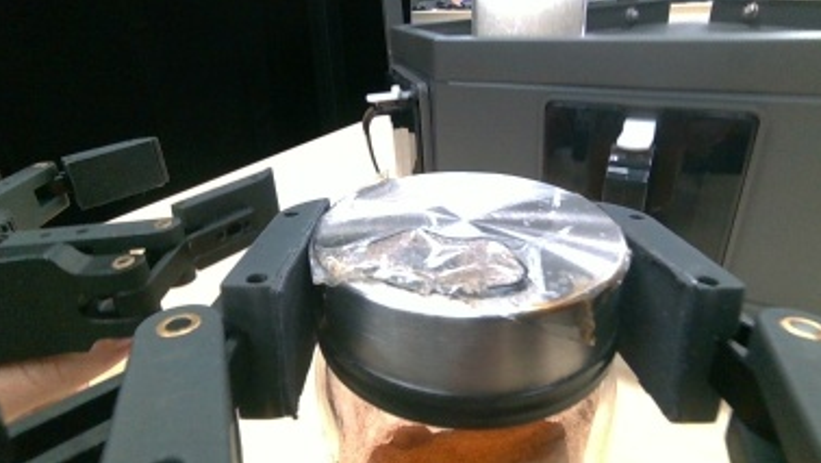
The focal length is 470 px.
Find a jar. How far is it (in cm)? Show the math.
Location: (470, 264)
Endpoints: (320, 319), (615, 319)
Apparent size = 615 - 320 = 295 px
Actual size ≈ 5.0 cm
Distance from the camera = focal length * actual size / apparent size = 470 * 5.0 / 295 = 8.0 cm
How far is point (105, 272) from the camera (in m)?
0.144
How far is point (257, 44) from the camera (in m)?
1.370
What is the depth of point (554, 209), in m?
0.095
